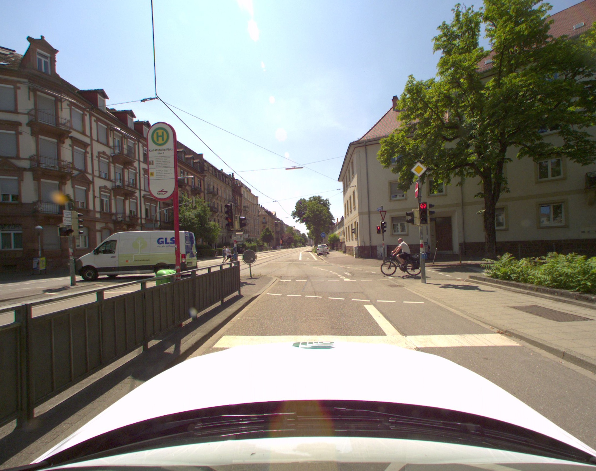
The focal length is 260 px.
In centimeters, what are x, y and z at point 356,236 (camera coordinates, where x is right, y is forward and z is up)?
(598, 2556, -17)

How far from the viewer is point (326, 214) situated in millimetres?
53440

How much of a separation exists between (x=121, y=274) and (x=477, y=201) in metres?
23.7

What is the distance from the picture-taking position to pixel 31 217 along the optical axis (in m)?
21.9

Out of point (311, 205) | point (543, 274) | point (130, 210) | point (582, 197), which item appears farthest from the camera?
point (311, 205)

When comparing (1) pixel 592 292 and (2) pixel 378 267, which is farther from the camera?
(2) pixel 378 267

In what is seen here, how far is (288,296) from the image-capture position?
784 centimetres

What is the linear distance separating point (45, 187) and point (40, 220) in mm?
3091

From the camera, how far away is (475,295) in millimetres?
6775

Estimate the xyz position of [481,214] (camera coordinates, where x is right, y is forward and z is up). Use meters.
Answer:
(13.75, 18.51, 1.55)

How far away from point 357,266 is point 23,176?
27420mm

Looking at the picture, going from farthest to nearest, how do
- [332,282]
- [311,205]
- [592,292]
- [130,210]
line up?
[311,205], [130,210], [332,282], [592,292]

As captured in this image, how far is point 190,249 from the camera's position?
560 inches

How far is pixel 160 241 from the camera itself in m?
14.1

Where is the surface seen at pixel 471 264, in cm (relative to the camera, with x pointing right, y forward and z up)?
(1008, 1435, -165)

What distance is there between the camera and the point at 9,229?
70.9ft

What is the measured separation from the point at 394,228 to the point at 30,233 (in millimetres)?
30159

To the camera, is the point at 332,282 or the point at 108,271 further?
the point at 108,271

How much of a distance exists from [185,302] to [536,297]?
807 cm

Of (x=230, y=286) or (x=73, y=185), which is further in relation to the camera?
(x=73, y=185)

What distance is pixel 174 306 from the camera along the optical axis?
4303 millimetres

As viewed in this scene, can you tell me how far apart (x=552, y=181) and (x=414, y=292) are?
53.7 ft

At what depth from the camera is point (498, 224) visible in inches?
721
